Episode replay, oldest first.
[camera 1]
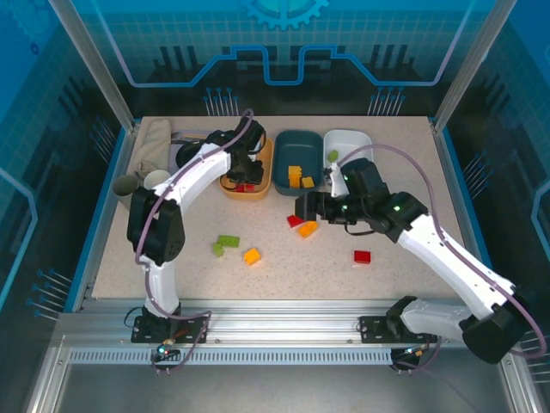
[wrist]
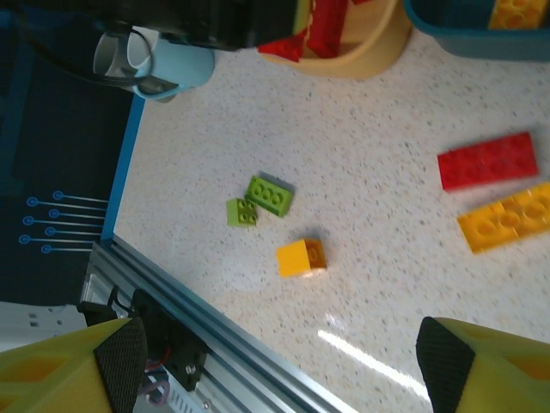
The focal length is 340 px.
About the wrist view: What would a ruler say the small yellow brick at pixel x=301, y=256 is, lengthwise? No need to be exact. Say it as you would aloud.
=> two inches
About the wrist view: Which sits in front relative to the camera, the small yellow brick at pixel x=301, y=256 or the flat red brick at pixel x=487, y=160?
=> the flat red brick
